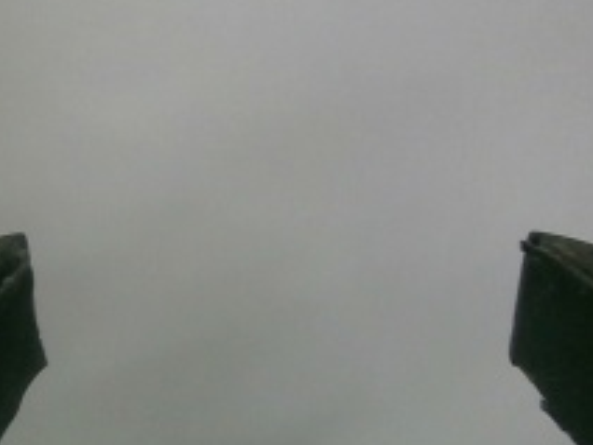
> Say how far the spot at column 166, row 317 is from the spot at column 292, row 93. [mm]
Best guess: 118 mm.
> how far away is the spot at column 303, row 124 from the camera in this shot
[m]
About 0.249 m.
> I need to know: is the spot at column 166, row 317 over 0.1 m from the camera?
Yes
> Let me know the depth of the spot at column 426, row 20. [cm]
Looks like 29.9 cm.
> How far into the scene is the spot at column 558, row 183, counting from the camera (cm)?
I'd estimate 23.6 cm.
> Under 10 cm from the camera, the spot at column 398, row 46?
No
